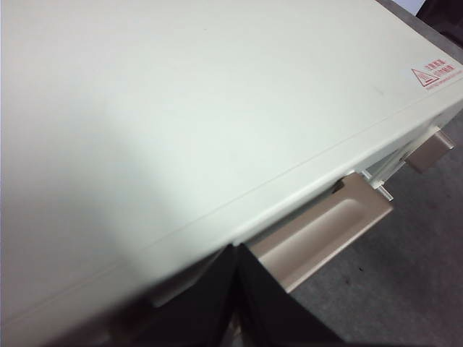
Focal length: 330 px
end effector approach offset of the handle at pixel 301,246 (metres) ... 0.014
end effector lateral offset to the handle at pixel 301,246 (metres; use signs: + is right) ... 0.026
